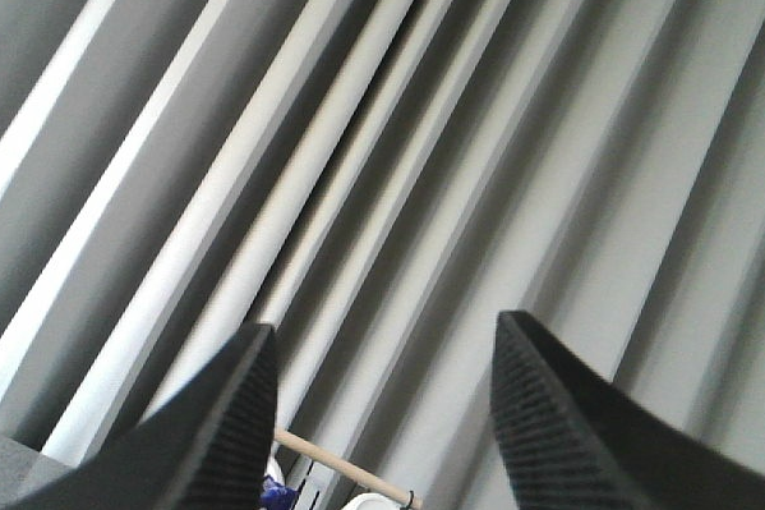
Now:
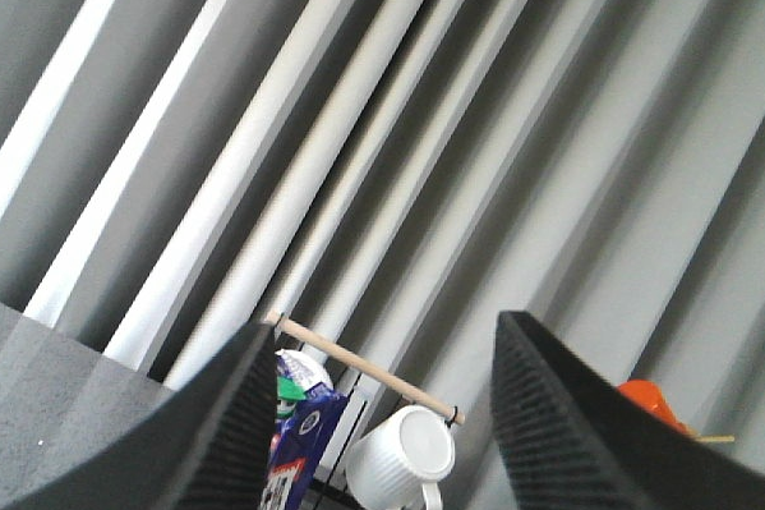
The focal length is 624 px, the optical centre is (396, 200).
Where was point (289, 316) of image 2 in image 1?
hidden
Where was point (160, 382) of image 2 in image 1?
hidden
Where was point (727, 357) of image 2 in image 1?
[677, 424]
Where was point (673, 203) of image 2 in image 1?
[615, 273]
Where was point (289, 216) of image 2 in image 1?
[239, 299]
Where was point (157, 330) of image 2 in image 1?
[99, 424]
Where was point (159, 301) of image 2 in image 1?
[101, 393]
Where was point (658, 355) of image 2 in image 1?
hidden
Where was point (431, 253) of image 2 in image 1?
[383, 331]
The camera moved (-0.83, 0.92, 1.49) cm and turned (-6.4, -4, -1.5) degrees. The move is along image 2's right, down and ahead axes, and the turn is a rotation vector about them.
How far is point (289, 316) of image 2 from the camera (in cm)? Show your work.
In image 1: hidden, so can't triangulate
Estimated depth ≈ 85.2 cm
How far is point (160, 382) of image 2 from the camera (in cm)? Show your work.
In image 1: hidden, so can't triangulate
Estimated depth ≈ 81.3 cm
